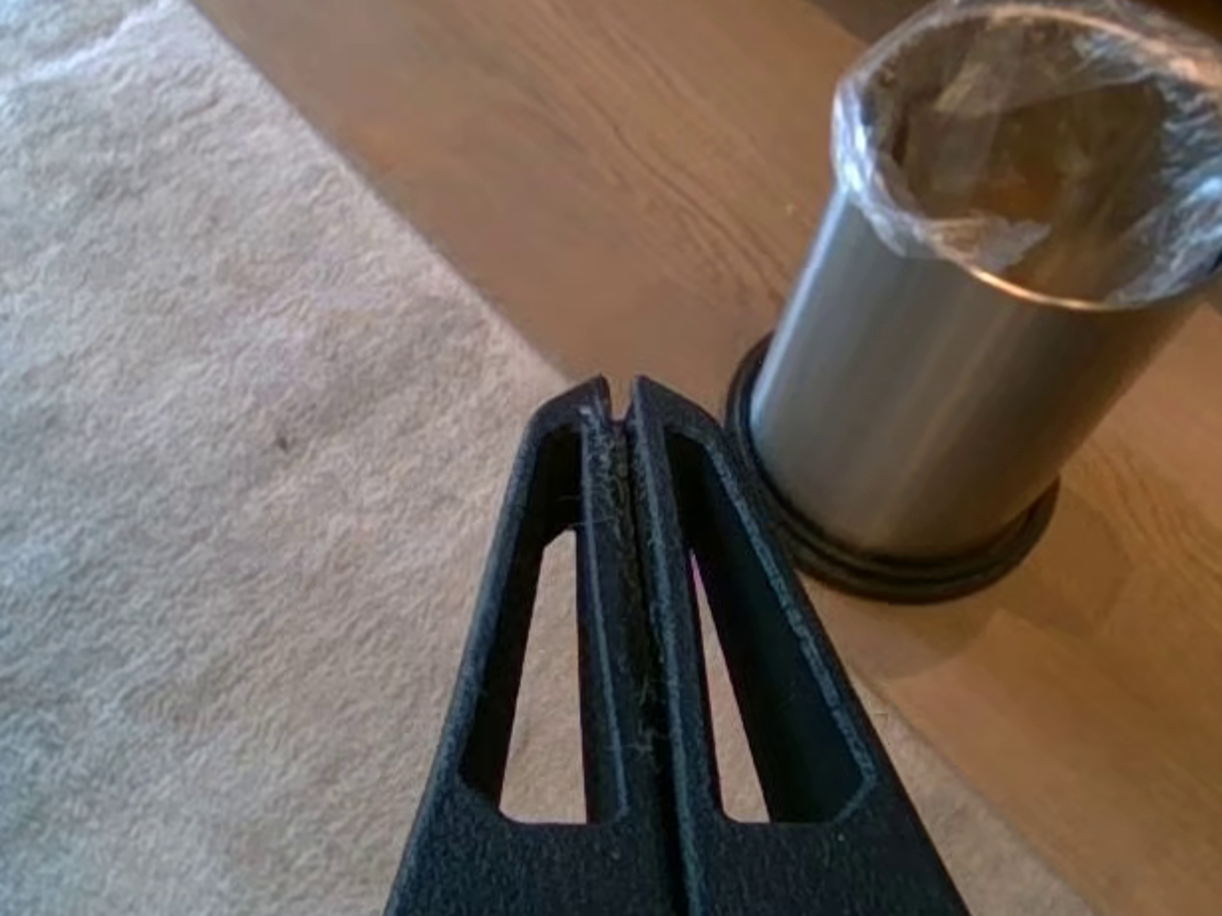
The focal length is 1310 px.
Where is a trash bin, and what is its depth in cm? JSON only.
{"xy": [1075, 159], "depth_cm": 68.9}
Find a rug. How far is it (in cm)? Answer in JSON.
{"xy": [122, 392], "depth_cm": 90.2}
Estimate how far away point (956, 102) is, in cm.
69.2
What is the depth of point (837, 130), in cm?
62.8
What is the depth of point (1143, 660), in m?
0.83
